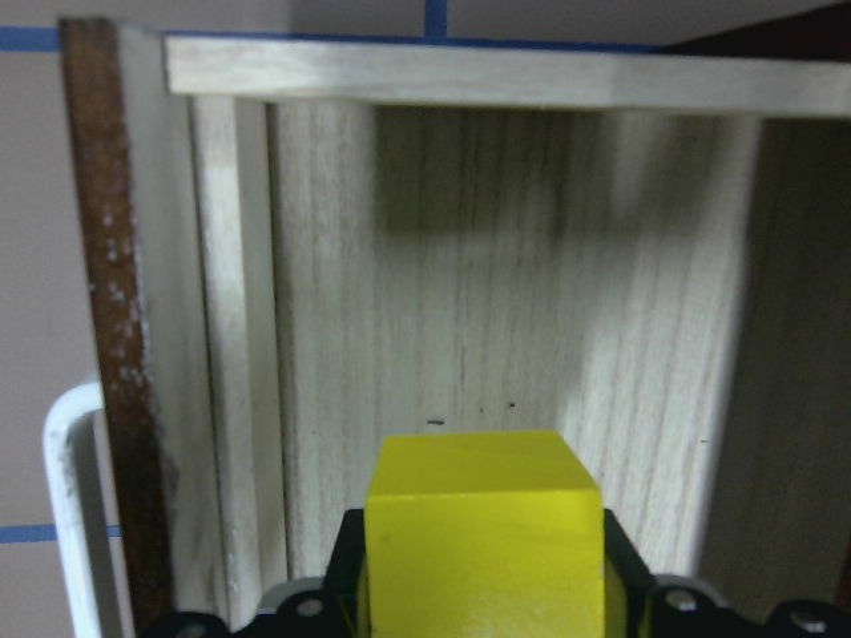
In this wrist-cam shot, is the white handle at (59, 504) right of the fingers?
nope
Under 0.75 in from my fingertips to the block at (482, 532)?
nope
